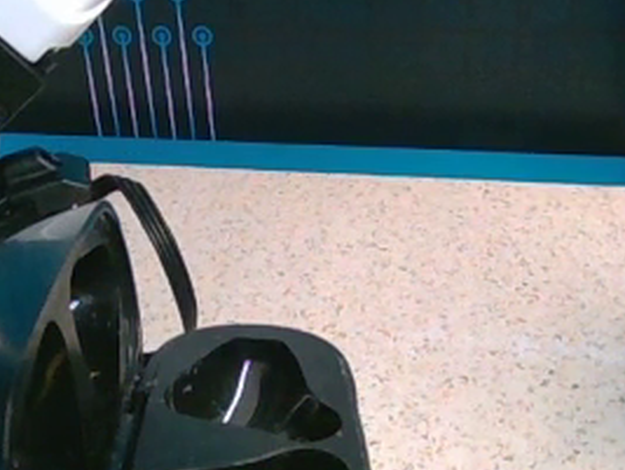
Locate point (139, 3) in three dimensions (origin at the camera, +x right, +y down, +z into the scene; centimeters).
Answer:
(-14.6, -19.5, 75.4)

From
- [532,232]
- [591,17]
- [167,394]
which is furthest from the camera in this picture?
[591,17]

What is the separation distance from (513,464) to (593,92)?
0.36 metres

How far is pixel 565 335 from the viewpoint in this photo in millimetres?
536

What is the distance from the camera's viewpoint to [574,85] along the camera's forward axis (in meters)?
0.72

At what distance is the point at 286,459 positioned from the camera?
76 mm

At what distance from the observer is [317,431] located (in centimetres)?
8.6

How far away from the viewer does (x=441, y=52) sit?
72.5cm

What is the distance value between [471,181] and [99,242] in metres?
0.64

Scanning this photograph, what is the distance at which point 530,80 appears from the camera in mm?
722

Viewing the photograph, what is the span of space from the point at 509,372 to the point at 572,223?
0.552 feet

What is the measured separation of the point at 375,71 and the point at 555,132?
0.15 m

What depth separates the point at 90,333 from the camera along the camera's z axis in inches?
3.21

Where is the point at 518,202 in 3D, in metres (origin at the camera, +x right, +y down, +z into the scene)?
(0.146, -0.024, 0.668)

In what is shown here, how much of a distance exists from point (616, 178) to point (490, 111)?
10.9 cm

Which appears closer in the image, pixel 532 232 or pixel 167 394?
pixel 167 394

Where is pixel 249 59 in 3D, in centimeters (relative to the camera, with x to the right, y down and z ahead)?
(-5.4, -14.7, 76.1)

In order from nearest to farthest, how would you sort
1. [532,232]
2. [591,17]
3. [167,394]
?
[167,394], [532,232], [591,17]

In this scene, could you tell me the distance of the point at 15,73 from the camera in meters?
0.24

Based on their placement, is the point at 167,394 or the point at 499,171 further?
the point at 499,171

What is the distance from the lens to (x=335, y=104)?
0.77 m

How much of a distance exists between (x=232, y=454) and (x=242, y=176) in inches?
25.98
